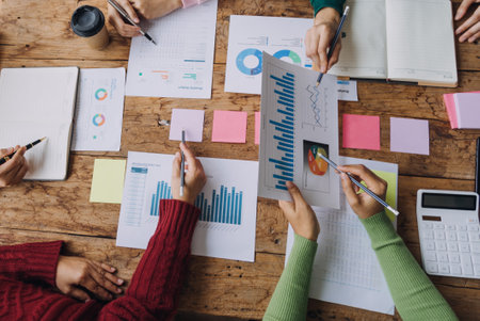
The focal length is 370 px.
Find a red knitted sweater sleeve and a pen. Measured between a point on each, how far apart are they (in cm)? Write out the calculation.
Red knitted sweater sleeve: at (159, 266), depth ≈ 65.3 cm
Pen: at (362, 187), depth ≈ 63.7 cm
Difference across the image ≈ 38.1 cm
Depth difference = 65.3 - 63.7 = 1.6 cm
Distance = √(difference across the image² + depth difference²) = √(38.1² + 1.6²) = 38.1 cm
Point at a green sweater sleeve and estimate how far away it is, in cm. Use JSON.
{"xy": [405, 274], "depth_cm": 63.4}
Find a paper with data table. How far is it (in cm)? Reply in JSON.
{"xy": [350, 253], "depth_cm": 68.1}
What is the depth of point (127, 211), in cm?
71.6
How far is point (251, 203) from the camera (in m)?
0.708
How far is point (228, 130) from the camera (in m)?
0.741
